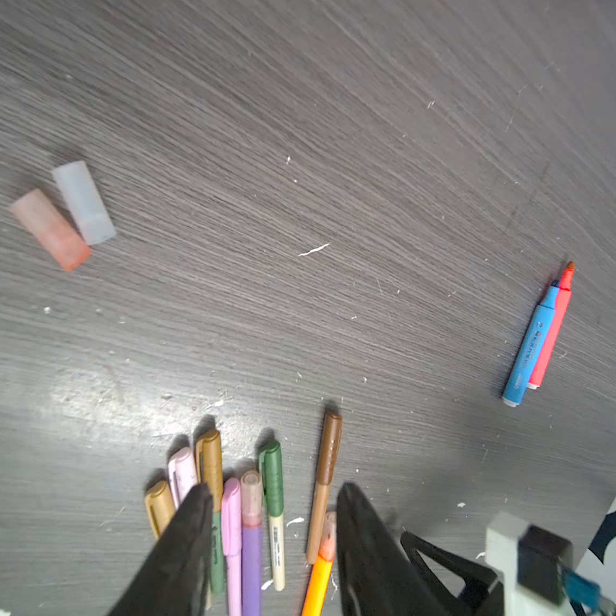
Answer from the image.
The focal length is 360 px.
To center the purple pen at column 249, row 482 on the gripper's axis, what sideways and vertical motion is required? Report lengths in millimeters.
Left: 13 millimetres, down: 139 millimetres

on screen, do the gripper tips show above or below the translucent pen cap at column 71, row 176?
Below

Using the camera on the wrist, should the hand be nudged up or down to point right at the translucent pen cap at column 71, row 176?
Up

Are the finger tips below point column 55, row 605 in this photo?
No

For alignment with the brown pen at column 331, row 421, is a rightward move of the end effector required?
Yes

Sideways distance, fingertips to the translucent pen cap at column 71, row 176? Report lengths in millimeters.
Left: 92 millimetres

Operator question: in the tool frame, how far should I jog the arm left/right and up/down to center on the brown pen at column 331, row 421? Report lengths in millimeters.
Right: 49 millimetres, down: 111 millimetres

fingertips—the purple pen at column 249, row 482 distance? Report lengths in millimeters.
Approximately 182 millimetres

